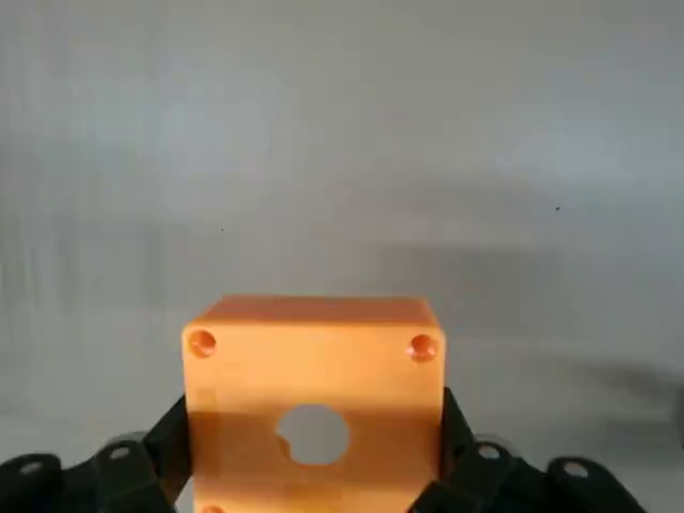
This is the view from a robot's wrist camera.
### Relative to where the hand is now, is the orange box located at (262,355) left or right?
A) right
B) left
B

